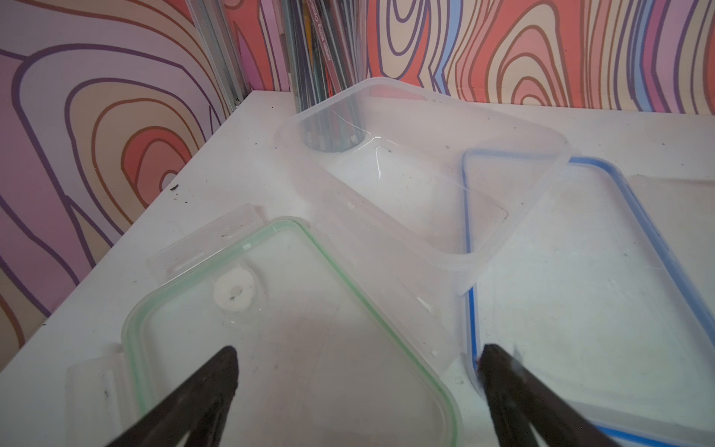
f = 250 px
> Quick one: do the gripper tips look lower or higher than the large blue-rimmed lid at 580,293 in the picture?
lower
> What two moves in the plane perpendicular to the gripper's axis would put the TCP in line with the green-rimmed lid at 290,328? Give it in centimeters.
left by 4.7, down by 5.2
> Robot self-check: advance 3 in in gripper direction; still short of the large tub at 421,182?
yes
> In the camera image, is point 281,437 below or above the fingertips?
below
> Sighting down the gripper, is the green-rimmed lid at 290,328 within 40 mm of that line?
no
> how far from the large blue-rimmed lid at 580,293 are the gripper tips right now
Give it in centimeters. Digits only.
18.4
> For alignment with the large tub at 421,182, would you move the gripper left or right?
right
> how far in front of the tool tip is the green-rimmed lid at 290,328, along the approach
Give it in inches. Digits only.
2.4
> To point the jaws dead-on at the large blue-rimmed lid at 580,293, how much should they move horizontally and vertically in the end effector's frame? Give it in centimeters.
right by 16.2, down by 3.9
